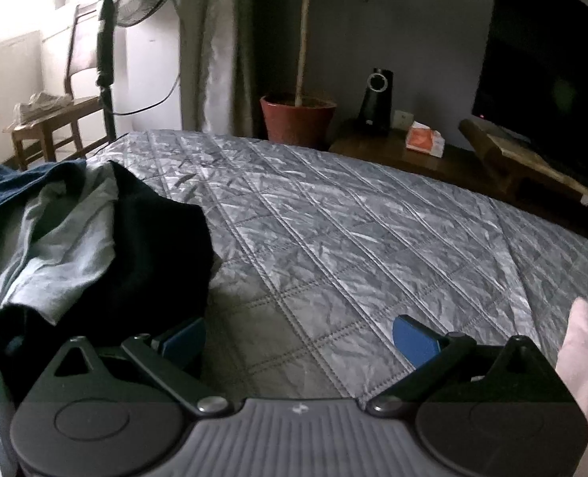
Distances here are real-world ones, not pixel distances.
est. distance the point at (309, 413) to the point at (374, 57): 139.6 centimeters
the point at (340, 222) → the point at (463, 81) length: 119.0 centimeters
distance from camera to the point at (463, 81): 103.1 centimeters
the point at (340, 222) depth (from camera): 34.7 centimeters
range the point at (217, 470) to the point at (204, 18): 127.1 centimeters
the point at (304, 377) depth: 19.4 centimeters
